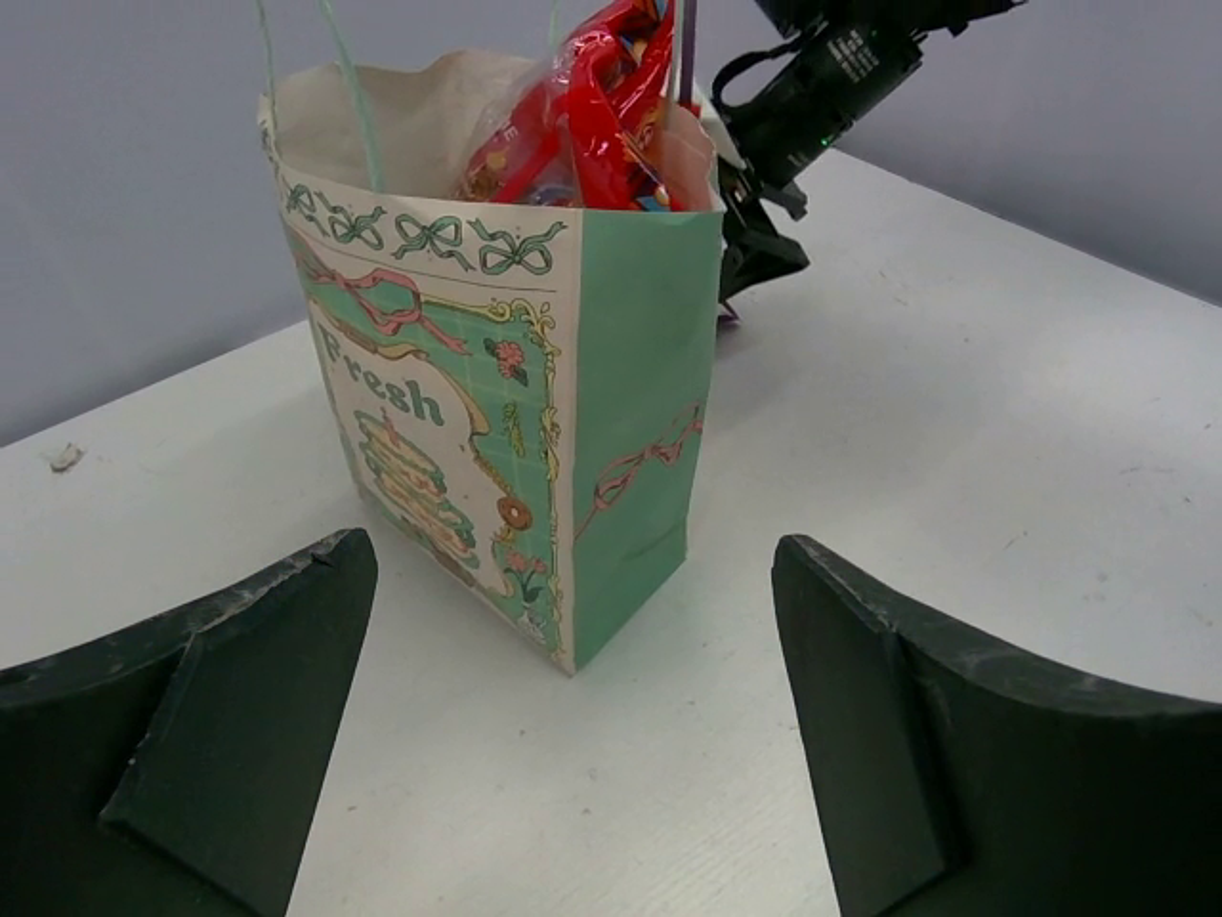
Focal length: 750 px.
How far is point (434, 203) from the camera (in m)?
0.261
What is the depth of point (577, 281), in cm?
25.3
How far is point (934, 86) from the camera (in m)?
0.788
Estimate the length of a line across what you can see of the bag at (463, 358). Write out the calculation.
True span: about 19.9 cm
Edge pixels: (317, 353), (712, 369)
Span in pixels = sqrt((712 - 317)^2 + (369 - 353)^2) = 395 px
